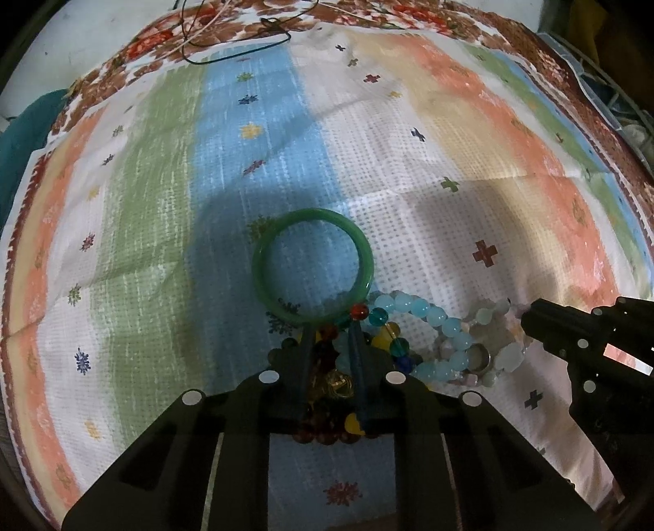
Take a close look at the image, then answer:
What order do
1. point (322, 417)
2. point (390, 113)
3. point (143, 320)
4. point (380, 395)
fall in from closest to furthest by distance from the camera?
point (380, 395), point (322, 417), point (143, 320), point (390, 113)

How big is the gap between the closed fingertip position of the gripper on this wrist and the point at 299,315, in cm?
2.4

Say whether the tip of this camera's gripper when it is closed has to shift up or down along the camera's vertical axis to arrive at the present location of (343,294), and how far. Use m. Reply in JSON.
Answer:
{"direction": "up", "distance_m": 0.020}

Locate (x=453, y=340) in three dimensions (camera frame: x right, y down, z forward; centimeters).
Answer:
(7.3, 4.2, 13.3)

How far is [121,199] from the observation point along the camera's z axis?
170 millimetres

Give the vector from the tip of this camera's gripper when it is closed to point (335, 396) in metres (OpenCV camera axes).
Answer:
(0.002, 0.030, -0.014)

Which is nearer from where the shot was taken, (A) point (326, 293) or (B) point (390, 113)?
(A) point (326, 293)

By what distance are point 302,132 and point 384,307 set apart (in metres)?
0.155

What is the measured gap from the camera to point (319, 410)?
0.380ft

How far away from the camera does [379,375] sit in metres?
0.080

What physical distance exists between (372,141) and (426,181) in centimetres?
5.5

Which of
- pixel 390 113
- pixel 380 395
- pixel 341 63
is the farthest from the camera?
pixel 341 63

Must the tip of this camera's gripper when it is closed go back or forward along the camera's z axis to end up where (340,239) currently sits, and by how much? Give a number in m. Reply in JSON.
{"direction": "forward", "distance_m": 0.027}

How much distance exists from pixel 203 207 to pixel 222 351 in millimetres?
105

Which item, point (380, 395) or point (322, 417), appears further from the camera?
point (322, 417)

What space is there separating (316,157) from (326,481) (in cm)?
22.0

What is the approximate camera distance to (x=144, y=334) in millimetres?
133

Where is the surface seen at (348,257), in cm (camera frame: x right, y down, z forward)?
(1.1, -0.8, 15.4)

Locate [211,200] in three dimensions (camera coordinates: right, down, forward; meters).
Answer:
(-0.090, -0.052, 0.169)

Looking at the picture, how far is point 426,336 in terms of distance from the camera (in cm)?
13.7

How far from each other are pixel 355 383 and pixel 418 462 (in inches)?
1.48

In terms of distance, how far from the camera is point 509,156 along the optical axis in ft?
0.635

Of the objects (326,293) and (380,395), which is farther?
(326,293)

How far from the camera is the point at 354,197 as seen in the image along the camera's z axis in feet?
0.548

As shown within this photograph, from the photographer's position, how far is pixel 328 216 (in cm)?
16.0

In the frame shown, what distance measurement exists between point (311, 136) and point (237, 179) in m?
0.069

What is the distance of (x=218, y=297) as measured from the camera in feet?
0.477
